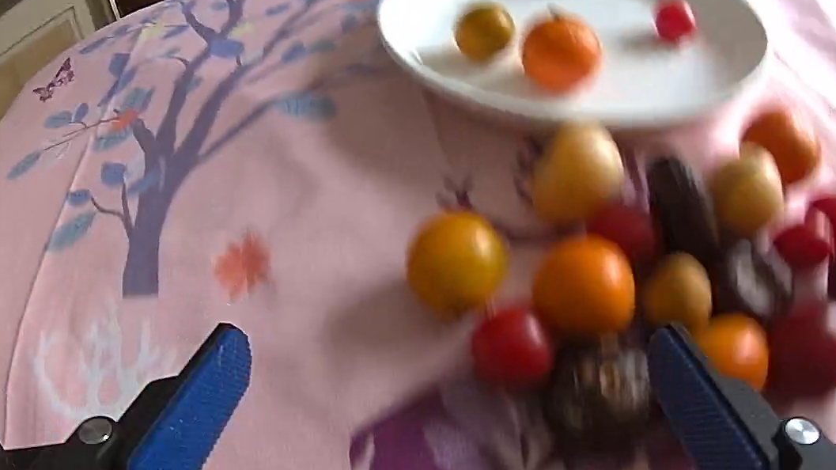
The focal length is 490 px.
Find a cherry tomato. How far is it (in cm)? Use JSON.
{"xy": [514, 352], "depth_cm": 15.4}
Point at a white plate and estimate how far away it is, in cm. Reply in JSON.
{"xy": [645, 85], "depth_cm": 26.4}
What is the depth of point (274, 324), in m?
0.19
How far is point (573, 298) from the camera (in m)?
0.15
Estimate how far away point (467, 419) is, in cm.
16.0
